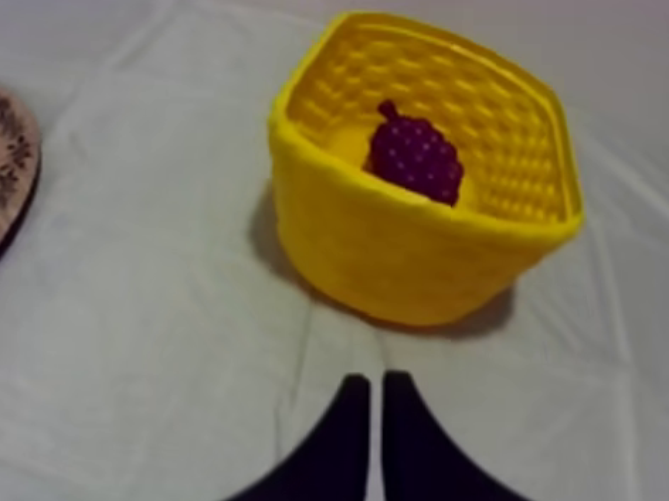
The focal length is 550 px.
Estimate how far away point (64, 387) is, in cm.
23.8
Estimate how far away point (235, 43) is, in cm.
49.0
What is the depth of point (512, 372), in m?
0.339
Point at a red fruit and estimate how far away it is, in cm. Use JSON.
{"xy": [414, 159], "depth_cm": 37.3}
